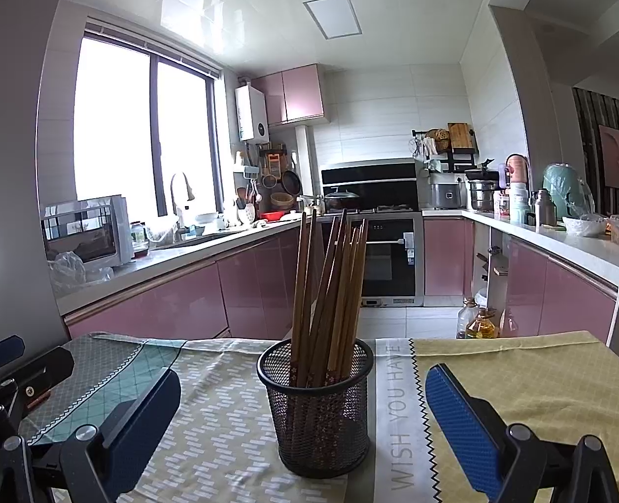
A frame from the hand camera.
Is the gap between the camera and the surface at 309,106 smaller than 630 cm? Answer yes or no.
yes

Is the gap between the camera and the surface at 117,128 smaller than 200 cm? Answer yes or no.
yes

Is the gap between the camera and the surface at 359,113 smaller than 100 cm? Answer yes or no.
no

